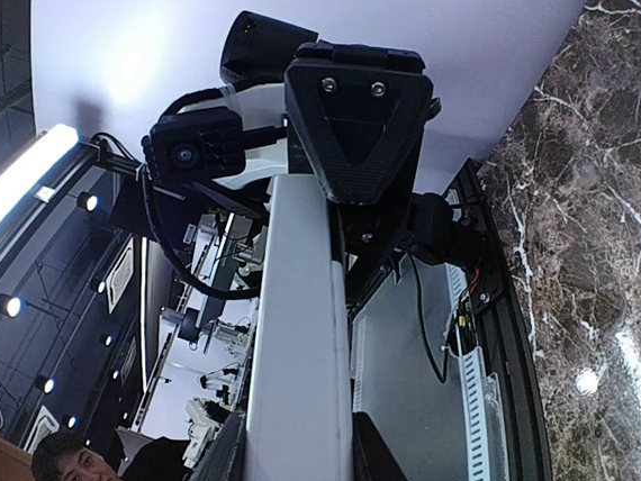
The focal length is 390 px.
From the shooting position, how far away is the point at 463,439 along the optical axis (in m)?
0.434

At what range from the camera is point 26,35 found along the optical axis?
2.229 meters

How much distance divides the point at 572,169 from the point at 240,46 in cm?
41.2

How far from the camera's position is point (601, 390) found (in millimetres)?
276

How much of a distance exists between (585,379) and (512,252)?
22.2cm

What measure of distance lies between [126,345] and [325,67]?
5.610 meters

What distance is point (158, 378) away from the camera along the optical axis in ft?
10.354

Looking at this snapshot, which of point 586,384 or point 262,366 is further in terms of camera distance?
point 586,384

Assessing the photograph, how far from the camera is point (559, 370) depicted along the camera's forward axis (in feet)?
1.105

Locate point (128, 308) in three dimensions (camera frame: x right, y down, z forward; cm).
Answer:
(-271.4, 98.1, 495.9)

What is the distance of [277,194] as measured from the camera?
148 mm

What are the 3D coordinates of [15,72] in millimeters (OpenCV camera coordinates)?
(-2538, -1411, 2295)

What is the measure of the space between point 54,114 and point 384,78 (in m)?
0.847

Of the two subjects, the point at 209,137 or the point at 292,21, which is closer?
the point at 209,137

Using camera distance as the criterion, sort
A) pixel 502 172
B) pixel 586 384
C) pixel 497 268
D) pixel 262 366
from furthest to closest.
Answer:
pixel 502 172, pixel 497 268, pixel 586 384, pixel 262 366

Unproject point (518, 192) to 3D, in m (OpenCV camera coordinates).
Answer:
(0.291, -0.068, 0.511)

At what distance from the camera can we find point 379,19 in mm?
514

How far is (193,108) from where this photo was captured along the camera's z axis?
7.65 inches

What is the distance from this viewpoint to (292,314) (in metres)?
0.105

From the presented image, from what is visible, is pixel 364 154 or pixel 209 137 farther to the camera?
pixel 209 137

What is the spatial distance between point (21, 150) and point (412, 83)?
2.435 ft

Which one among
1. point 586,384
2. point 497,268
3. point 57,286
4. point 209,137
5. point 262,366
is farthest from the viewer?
point 57,286

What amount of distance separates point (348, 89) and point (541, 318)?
374mm
